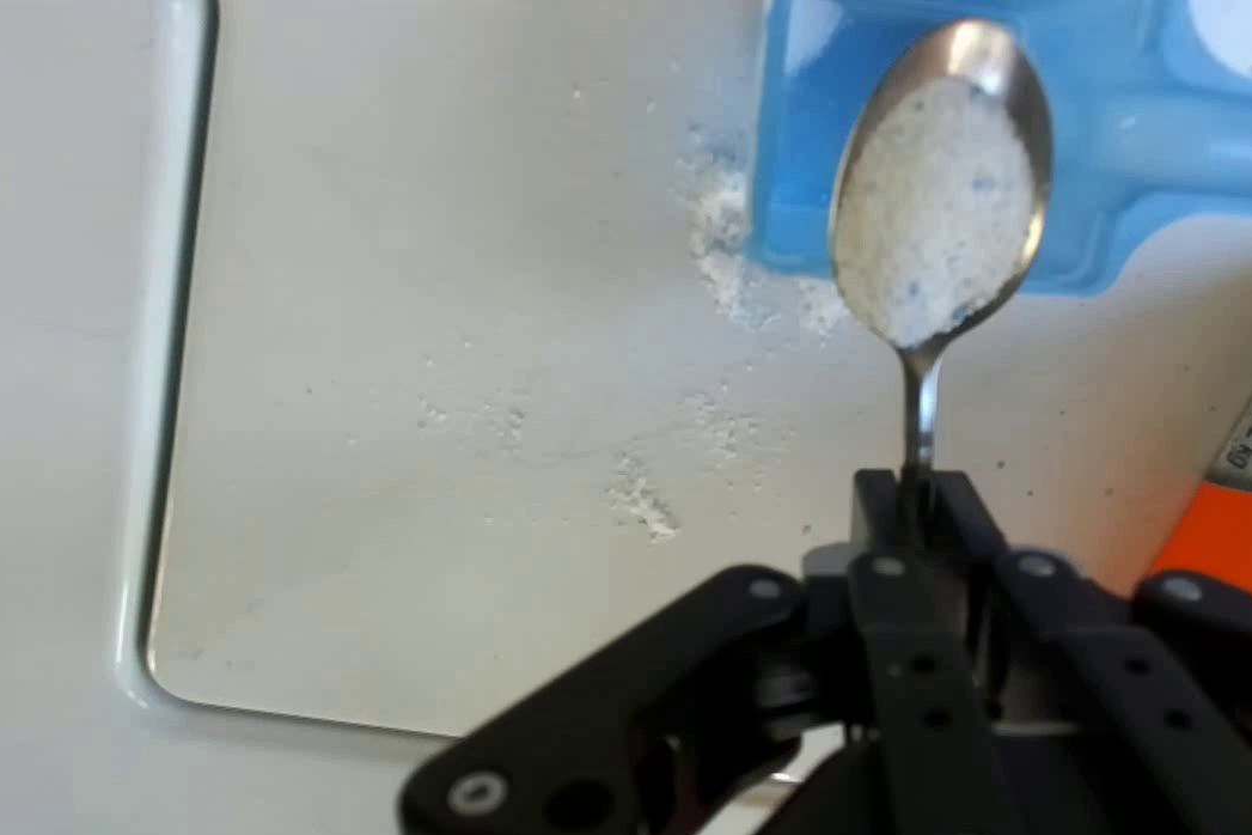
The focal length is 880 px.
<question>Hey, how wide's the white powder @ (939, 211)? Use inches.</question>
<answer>1.4</answer>
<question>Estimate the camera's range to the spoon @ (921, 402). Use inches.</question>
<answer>6.5</answer>
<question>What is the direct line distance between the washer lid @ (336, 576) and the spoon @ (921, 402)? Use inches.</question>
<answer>6.2</answer>
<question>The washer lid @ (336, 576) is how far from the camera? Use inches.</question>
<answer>8.9</answer>
